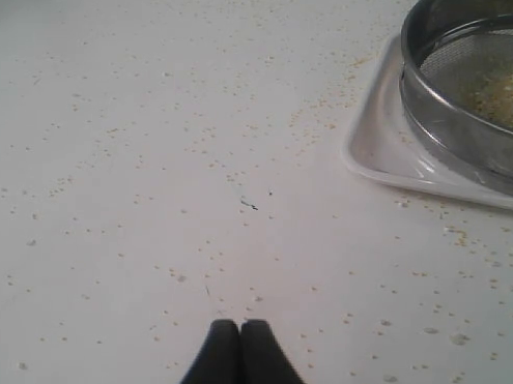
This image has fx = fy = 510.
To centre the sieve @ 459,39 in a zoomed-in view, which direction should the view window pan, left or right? right
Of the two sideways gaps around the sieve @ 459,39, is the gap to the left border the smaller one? no
